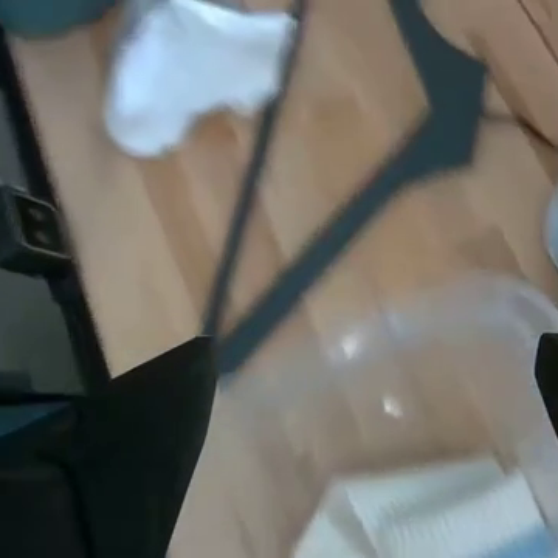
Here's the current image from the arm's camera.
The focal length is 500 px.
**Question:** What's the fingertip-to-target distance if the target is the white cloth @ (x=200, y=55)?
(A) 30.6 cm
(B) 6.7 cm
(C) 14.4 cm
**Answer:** (A)

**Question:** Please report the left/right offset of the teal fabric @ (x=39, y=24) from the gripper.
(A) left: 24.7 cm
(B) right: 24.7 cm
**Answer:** (A)

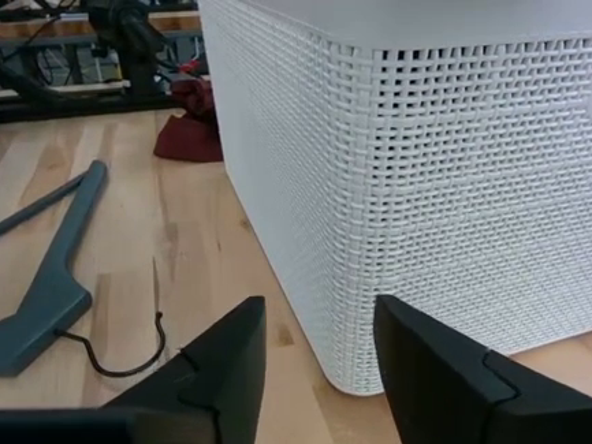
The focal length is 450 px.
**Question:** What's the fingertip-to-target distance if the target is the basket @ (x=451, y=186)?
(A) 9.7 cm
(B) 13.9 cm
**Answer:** (A)

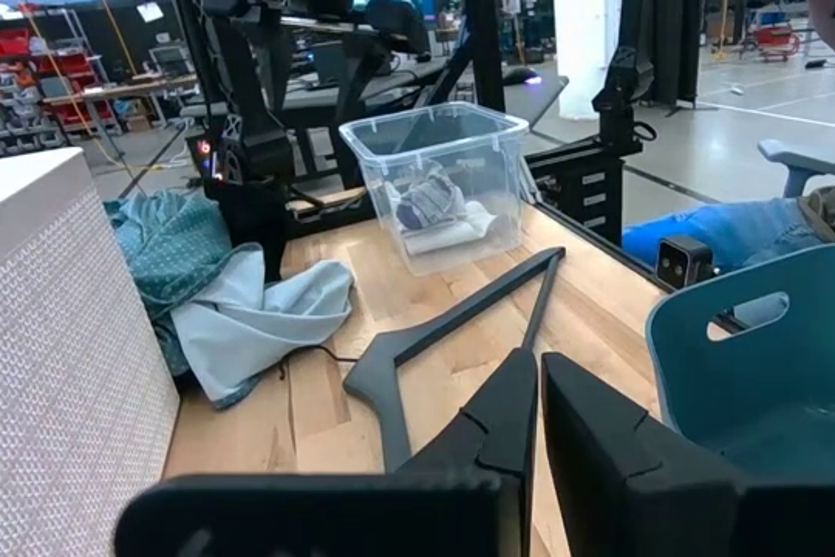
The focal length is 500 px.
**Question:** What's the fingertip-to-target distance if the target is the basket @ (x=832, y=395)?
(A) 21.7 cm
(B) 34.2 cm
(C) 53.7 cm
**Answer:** (B)

